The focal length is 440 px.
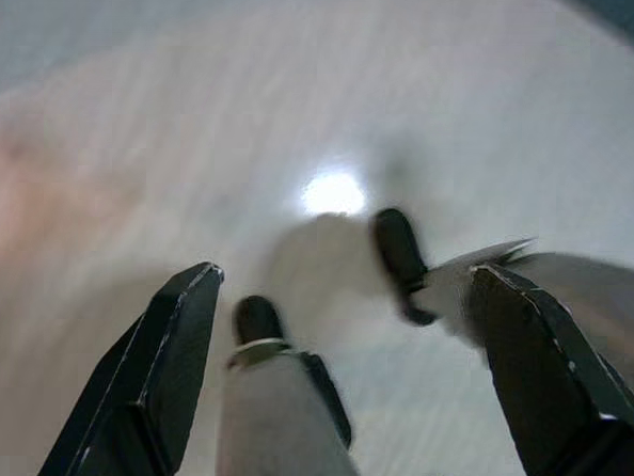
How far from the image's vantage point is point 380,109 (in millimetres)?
637

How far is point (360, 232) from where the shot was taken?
66.7 centimetres

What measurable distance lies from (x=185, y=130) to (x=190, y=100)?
0.041 meters

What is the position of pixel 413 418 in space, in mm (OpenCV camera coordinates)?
(158, 297, 712)

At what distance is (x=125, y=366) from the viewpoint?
0.233 ft

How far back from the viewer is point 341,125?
634 millimetres

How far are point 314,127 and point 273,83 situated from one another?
8.3cm

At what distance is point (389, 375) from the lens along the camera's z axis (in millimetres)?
698

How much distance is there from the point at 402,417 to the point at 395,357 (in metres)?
0.104

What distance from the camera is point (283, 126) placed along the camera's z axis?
62.3cm

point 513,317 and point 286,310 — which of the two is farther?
point 286,310

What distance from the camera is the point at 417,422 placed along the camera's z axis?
2.342ft

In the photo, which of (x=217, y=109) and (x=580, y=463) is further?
(x=217, y=109)

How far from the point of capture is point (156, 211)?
0.616 metres

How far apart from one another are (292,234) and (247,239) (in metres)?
0.068

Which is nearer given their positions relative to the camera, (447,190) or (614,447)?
(614,447)

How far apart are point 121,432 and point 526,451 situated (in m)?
0.078

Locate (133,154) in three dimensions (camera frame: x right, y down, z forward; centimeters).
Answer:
(-25.3, -11.6, 59.9)

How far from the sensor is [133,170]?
60.2 cm

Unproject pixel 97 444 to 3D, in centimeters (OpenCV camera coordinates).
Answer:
(-3.1, 3.0, 6.2)

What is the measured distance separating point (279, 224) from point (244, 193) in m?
0.067
